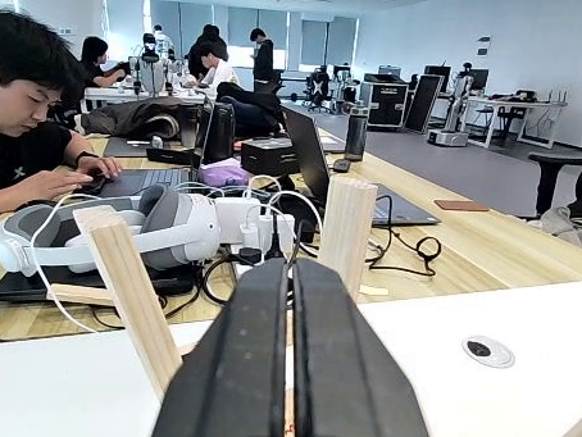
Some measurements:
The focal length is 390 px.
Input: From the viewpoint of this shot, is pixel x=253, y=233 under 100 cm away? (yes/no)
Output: Yes.
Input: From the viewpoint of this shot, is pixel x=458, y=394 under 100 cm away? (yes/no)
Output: Yes.
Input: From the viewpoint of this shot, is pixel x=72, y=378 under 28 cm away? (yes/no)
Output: No.
